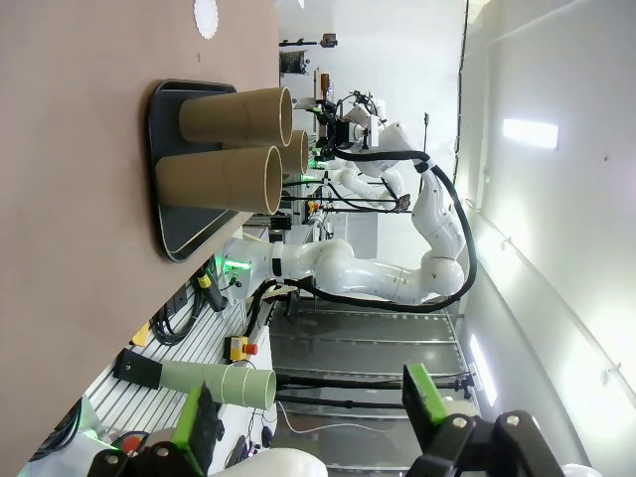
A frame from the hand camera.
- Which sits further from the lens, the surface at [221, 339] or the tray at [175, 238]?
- The surface at [221, 339].
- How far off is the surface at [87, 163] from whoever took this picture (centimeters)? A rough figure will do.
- About 31cm.
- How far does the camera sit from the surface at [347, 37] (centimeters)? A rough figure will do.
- About 362cm.
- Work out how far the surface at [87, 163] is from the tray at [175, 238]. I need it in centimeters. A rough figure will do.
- About 22cm.
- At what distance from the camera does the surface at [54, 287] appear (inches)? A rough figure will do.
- About 11in.
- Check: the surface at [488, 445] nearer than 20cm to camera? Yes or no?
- Yes.
